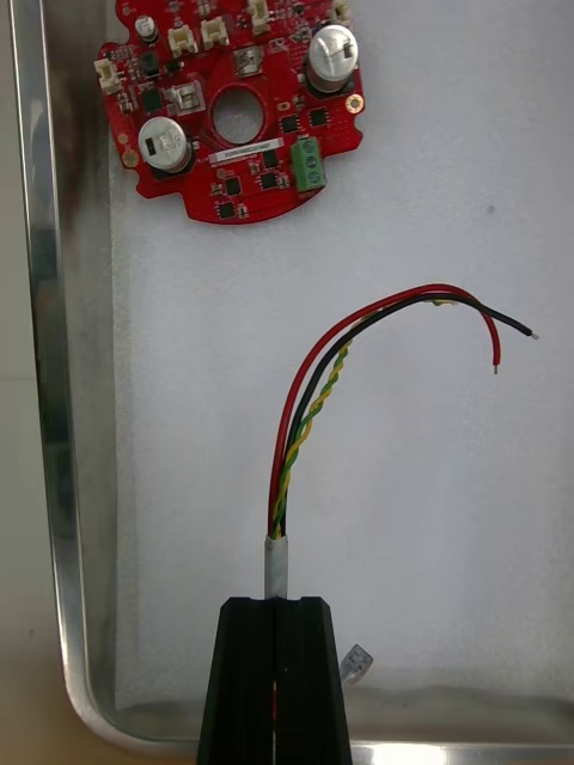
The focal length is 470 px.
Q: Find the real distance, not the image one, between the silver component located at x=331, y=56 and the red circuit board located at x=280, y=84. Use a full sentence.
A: Going straight from the silver component located at x=331, y=56 to the red circuit board located at x=280, y=84 covers 2.3 centimeters.
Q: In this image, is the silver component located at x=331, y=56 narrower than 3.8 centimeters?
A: Yes
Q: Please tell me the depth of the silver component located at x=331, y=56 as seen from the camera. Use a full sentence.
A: Looking through the camera, the silver component located at x=331, y=56 is about 15.0 centimeters away.
